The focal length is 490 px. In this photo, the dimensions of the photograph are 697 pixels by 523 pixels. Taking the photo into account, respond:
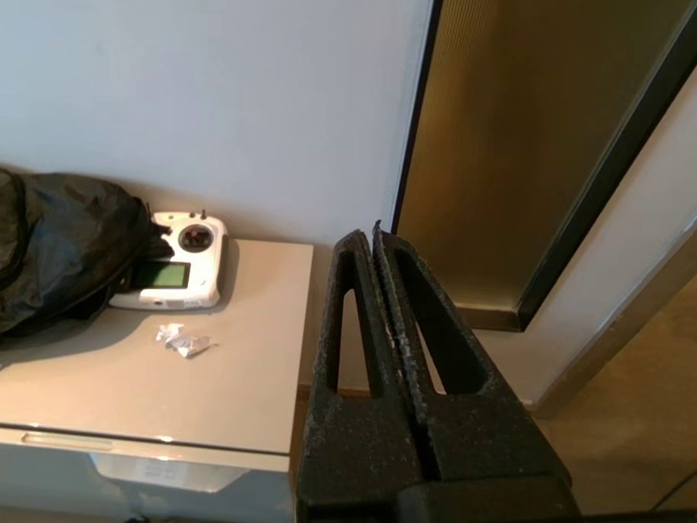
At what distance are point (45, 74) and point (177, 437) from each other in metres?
0.500

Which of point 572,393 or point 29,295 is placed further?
point 572,393

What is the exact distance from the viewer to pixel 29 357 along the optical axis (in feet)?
2.149

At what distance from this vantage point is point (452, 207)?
0.789 metres

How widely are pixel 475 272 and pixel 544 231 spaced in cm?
14.6

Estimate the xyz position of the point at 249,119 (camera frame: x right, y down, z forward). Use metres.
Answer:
(-0.132, -0.190, 0.649)

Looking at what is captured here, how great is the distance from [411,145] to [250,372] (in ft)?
1.242

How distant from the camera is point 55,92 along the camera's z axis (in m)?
0.622

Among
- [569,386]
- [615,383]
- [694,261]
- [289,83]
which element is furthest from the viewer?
[615,383]

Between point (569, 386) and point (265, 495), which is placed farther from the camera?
point (569, 386)

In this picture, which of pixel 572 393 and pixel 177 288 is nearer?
pixel 177 288

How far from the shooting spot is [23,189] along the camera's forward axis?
0.705m

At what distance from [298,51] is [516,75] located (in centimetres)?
26.2

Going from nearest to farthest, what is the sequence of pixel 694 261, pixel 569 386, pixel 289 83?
pixel 289 83 < pixel 694 261 < pixel 569 386

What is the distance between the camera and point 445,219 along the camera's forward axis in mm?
809

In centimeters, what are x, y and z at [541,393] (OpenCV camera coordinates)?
(49.7, 34.3, 130.2)

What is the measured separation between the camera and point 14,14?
0.542 meters

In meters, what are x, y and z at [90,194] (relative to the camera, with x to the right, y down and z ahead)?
(-0.380, -0.099, 0.692)

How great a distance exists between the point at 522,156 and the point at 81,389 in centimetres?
68.9

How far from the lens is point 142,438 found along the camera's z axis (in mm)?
603

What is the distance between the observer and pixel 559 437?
1.369 meters

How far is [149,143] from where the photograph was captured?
68.5cm

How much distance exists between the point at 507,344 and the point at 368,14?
2.613 feet
